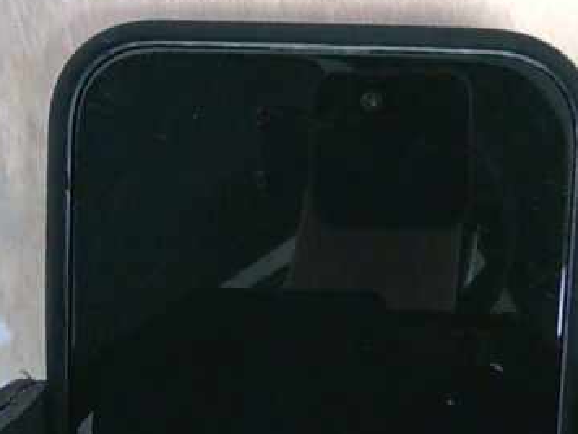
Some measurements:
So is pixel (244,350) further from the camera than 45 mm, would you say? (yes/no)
yes
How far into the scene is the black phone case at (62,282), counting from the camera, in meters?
0.092 m
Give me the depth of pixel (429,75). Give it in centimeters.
8.6 cm
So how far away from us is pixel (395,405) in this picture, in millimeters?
91 mm
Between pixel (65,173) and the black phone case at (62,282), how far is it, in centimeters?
1.6 cm
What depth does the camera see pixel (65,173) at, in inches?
3.6 in
